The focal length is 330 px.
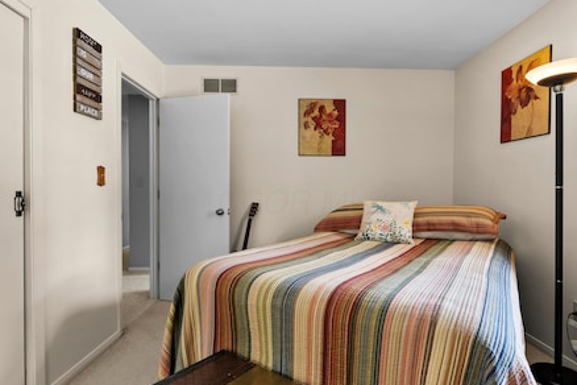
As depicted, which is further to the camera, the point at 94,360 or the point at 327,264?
the point at 94,360

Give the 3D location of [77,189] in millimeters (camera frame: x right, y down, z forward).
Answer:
(-1237, -16, 2017)

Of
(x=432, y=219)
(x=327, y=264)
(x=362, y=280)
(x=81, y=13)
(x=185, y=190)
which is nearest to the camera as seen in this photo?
(x=362, y=280)

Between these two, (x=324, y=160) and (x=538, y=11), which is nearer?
(x=538, y=11)

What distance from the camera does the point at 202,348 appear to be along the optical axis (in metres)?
1.48

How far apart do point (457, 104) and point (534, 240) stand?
1608 millimetres

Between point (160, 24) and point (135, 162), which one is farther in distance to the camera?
point (135, 162)

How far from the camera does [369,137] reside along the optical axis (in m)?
3.40

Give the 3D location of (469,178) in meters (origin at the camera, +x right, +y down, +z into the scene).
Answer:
(1.73, -0.13, 3.11)

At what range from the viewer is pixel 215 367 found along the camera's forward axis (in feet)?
4.11

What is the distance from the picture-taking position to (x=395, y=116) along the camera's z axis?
339 centimetres

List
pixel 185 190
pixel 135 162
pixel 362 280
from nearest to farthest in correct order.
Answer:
pixel 362 280 < pixel 185 190 < pixel 135 162

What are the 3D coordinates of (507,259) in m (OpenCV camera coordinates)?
(1.31, 0.40, 1.92)

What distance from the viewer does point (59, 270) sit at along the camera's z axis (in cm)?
187

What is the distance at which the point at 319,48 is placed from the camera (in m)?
2.94

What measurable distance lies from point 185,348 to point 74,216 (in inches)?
41.9

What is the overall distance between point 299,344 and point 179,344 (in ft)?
2.21

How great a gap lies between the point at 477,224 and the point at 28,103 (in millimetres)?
2769

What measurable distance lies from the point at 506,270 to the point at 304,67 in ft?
8.54

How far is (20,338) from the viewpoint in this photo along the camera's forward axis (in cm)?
163

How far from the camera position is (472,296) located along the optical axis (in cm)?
116

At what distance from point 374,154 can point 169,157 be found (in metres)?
2.02

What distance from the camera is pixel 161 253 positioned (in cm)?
322
